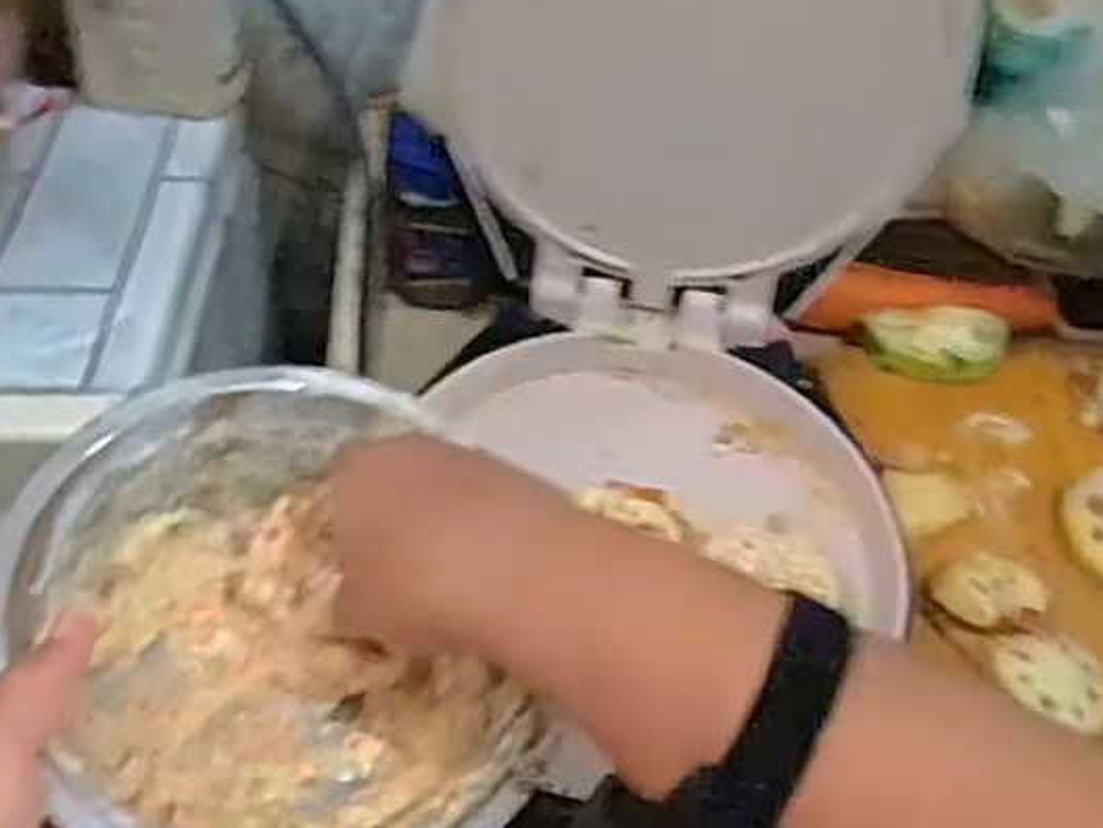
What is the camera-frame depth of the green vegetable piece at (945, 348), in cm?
74.5
